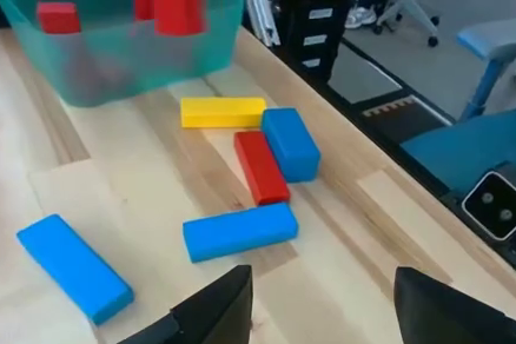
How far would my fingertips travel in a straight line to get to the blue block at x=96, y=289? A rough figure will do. About 16 centimetres
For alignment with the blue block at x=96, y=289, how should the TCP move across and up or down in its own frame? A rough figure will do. 12 centimetres left, 5 centimetres down
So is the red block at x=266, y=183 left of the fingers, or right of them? Left
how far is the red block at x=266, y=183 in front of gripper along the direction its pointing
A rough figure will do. About 18 centimetres
